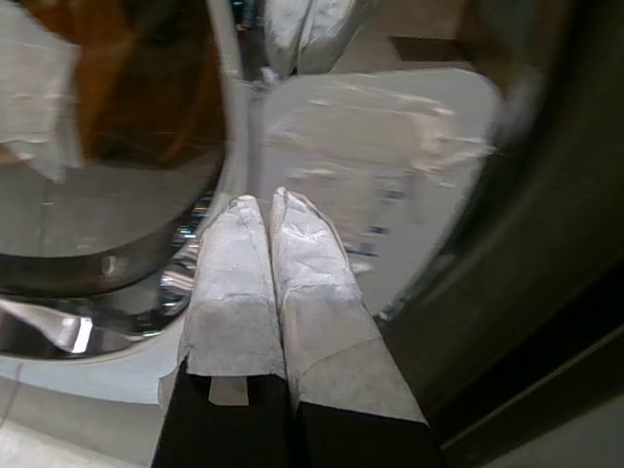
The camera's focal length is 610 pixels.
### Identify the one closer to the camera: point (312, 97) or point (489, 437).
point (312, 97)

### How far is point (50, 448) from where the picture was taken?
25.9 in

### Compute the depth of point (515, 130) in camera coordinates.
6.8 in

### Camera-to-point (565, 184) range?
7.5 in

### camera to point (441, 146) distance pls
6.5 in

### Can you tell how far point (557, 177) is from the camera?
7.4 in

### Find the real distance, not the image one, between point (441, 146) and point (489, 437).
7.4 in

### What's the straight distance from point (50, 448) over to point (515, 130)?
25.8 in

